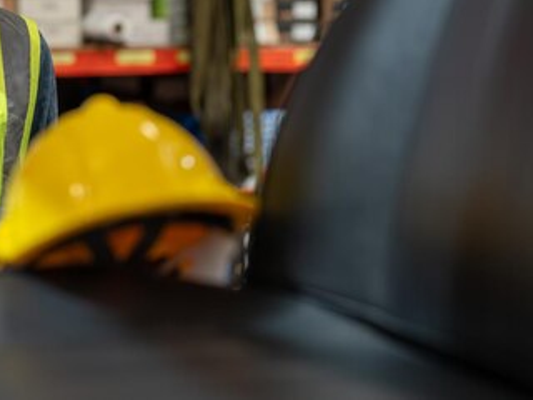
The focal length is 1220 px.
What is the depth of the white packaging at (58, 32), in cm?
444.1
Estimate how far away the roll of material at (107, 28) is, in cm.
456.6
